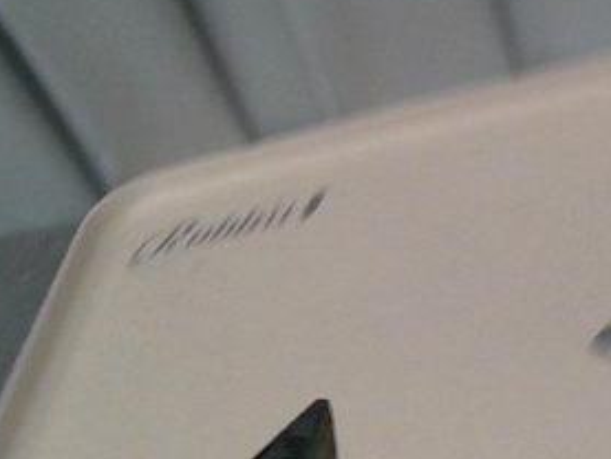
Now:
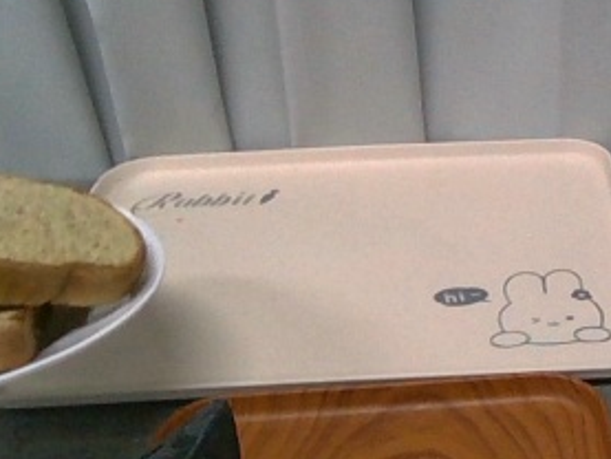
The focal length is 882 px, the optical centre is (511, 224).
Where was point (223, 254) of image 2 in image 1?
[264, 318]
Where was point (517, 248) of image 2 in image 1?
out of view
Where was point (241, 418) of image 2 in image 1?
out of view
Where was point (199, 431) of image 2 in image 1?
on the gripper
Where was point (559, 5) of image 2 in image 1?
out of view
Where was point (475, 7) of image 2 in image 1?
out of view
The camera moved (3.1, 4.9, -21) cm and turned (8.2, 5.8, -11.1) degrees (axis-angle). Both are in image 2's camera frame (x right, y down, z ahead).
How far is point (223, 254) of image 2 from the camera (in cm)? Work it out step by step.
Same point in image 1: (264, 318)
Lens distortion: small
With the camera's turn undone = (264, 318) rotated by (-8.2, -5.8, 11.1) degrees = (131, 392)
Disparity in y = 392 − 254 = 138 px
Pixels from centre = 392 − 224 = 168 px
Depth = (focal length × move down − pixels from centre × move ahead) ÷ disparity = (882 × 4.9 − 168 × (-21)) ÷ 138 = (4321.8 − (-3528)) ÷ 138 = 7849.8 ÷ 138 = 56.9 cm
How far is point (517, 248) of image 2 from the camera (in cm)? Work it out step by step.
Same point in image 1: out of view, so can't triangulate
Estimated depth ≈ 57.6 cm
